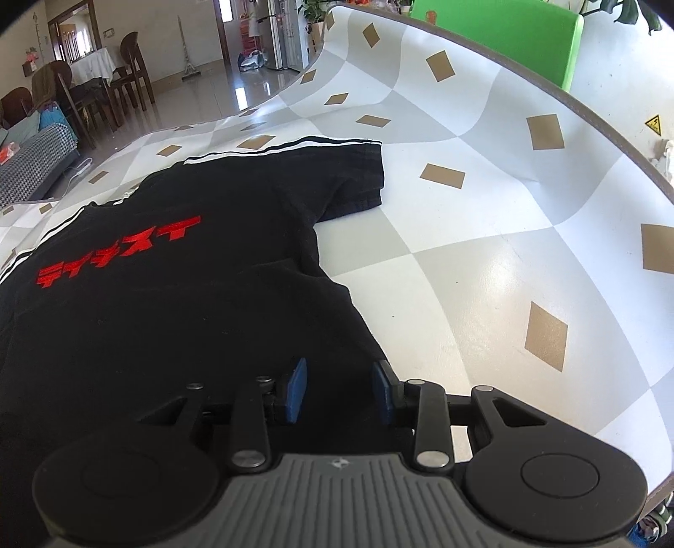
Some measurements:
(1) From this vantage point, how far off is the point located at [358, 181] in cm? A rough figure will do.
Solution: Roughly 27 cm.
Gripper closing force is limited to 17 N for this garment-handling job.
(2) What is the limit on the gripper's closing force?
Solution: 17 N
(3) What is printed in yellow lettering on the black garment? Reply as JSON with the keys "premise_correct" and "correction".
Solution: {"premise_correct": false, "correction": "The lettering on the black garment is red, not yellow."}
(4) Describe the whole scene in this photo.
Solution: A black short-sleeved shirt with red characters lies spread on a surface patterned with white and grey areas and tan diamonds, with a black gripper in the foreground. Behind it is a room with a shiny floor, wooden chairs and a table covered in a white cloth. A bright green panel and some plant leaves can be seen at the upper right.
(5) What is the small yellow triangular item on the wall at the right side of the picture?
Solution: A warning sign
